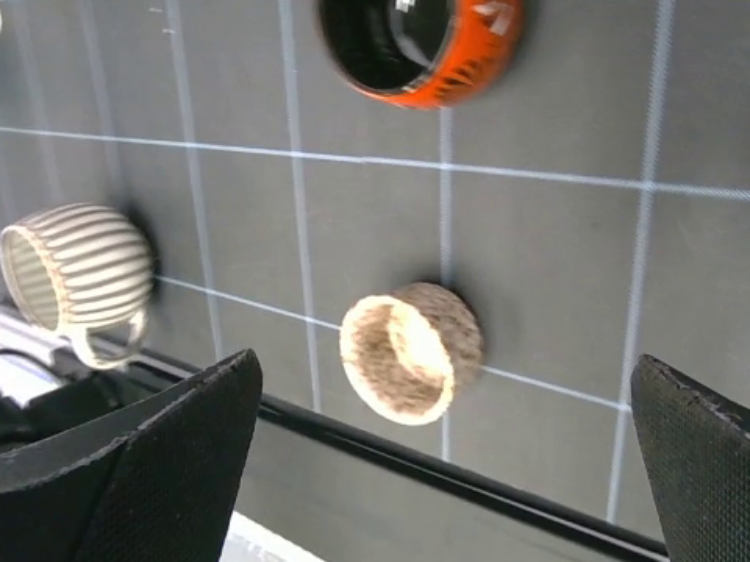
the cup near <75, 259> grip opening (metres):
0.11
